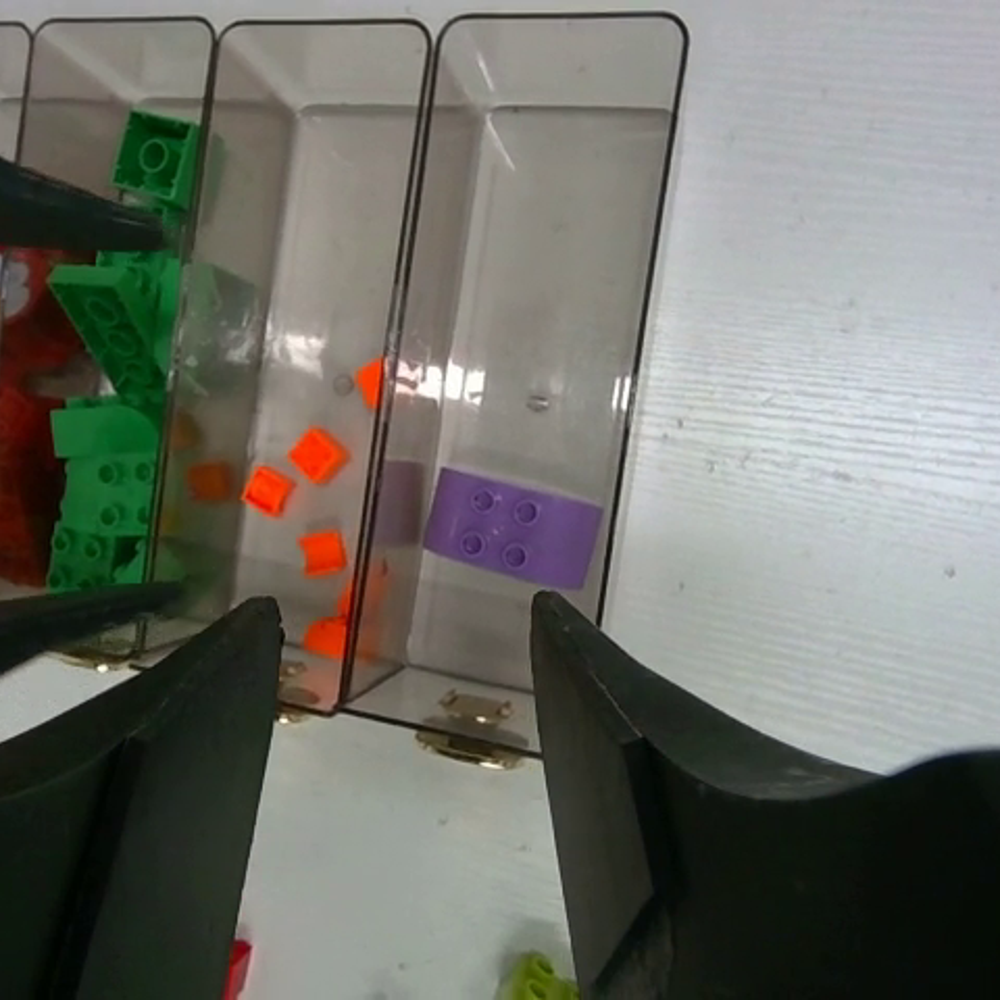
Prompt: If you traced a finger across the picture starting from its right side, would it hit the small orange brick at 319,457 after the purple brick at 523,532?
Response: Yes.

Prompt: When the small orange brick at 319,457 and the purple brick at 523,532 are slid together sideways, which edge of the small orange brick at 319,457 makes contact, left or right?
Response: Right.

